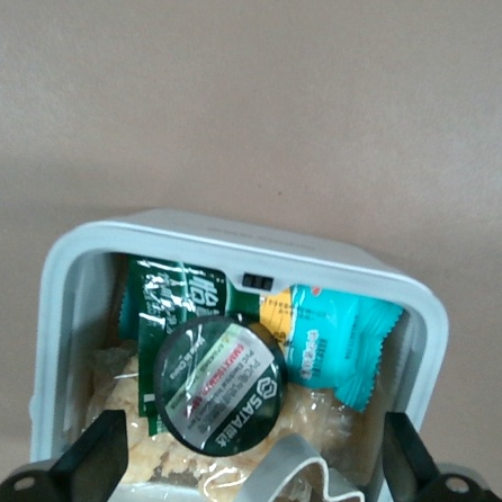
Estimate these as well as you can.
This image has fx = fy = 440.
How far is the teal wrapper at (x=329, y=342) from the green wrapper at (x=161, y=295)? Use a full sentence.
The estimated distance from the green wrapper at (x=161, y=295) to the teal wrapper at (x=329, y=342) is 2.7 in.

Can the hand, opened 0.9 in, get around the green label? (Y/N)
N

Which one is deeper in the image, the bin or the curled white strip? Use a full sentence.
For the curled white strip versus the bin, the deeper object is the curled white strip.

